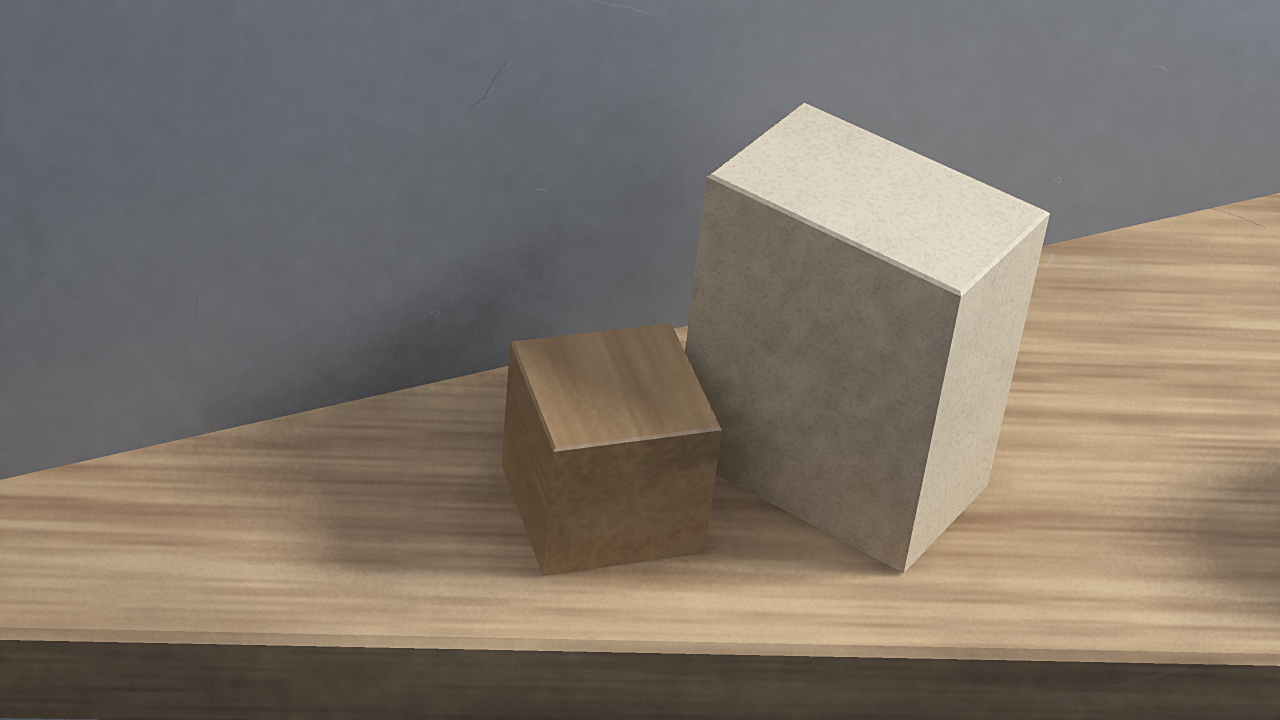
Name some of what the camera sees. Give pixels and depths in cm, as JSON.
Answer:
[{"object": "cube", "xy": [609, 448], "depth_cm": 59.3}]

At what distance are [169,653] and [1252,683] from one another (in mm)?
257

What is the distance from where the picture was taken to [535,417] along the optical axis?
0.602 m

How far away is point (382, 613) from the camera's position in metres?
0.600

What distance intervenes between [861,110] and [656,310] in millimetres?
76

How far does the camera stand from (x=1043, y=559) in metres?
0.634

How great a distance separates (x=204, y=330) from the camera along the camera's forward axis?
2.044 ft

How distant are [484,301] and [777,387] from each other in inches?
3.34

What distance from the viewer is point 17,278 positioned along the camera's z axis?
0.590 m

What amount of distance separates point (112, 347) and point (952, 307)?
200 millimetres

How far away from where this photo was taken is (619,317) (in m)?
0.681

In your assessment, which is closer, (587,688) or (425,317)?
(587,688)

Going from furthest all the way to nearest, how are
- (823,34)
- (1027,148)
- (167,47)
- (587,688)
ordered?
(1027,148) → (823,34) → (587,688) → (167,47)

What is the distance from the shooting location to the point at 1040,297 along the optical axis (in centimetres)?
71.8

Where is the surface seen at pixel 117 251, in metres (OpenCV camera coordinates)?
(-0.121, -0.025, 0.597)

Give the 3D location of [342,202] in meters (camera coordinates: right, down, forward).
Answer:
(-0.071, -0.038, 0.617)

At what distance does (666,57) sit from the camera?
0.633 metres
